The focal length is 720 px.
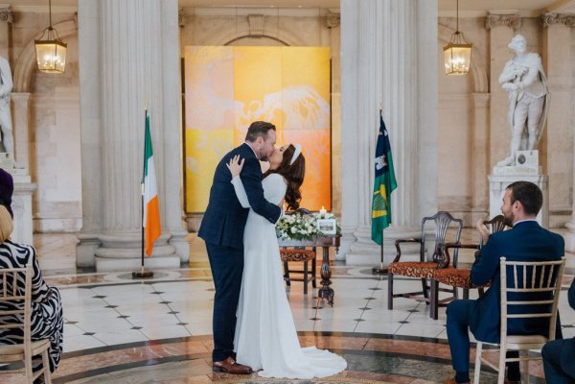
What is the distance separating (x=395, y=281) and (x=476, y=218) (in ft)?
30.4

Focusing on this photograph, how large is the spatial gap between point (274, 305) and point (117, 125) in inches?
238

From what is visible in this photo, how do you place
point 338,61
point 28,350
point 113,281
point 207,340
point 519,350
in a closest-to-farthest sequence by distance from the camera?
point 28,350 < point 519,350 < point 207,340 < point 113,281 < point 338,61

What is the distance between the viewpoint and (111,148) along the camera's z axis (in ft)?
33.8

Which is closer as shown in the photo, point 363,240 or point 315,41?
point 363,240

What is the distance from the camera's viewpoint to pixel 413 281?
9.23 m

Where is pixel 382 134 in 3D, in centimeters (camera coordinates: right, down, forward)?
(129, -77, 980)

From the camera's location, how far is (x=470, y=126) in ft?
58.8

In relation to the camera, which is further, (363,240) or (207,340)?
(363,240)

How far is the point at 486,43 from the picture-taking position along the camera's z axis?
17562 mm

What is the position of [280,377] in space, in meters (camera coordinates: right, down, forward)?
(-0.05, 1.26, 4.91)

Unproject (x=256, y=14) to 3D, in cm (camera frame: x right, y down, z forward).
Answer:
(-74, -419, 1712)

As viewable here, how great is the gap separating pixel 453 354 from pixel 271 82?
476 inches

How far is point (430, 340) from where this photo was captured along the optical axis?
19.9ft

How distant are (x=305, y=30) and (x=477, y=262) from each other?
1374 cm

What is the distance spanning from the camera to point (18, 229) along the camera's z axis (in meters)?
10.4

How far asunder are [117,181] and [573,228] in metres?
7.55

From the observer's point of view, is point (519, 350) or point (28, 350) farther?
point (519, 350)

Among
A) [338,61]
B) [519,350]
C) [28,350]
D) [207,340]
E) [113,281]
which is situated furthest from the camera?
[338,61]

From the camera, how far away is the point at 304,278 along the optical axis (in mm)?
8312

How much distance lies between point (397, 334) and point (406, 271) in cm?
94

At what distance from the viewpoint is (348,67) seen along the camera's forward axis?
1117cm

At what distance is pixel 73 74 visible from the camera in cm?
1733
